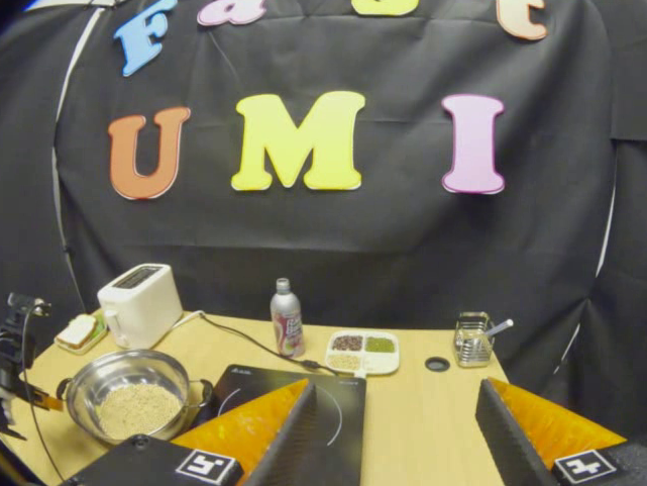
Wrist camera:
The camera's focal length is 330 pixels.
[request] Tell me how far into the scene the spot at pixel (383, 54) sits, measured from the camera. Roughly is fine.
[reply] I'd estimate 71 cm.
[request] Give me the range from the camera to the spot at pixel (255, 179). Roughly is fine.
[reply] Approximately 87 cm.
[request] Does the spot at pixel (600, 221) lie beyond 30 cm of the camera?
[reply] yes
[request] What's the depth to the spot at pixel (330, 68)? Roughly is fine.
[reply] It's 76 cm away.
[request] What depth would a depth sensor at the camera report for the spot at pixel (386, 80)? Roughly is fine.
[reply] About 73 cm.
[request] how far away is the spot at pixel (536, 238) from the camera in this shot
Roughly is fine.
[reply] It's roughly 73 cm from the lens.
